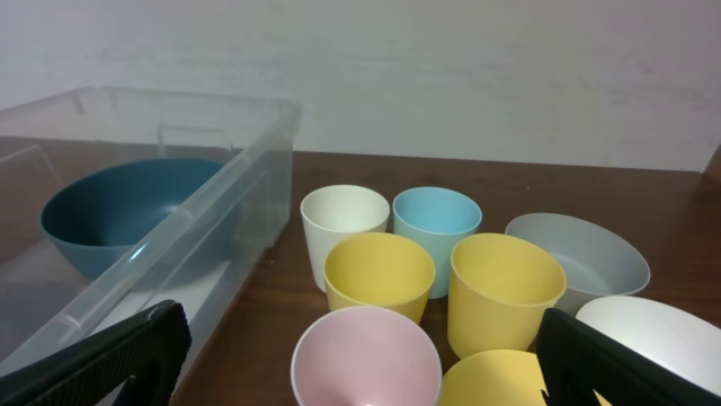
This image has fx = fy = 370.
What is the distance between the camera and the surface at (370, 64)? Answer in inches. 21.2 in
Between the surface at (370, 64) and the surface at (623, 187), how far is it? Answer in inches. 16.4 in
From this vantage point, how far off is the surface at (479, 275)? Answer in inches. 11.8 in
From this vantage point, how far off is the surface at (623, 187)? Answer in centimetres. 53.6 cm
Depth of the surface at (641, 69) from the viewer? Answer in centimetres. 51.6 cm
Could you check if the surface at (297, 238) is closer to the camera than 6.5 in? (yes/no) No
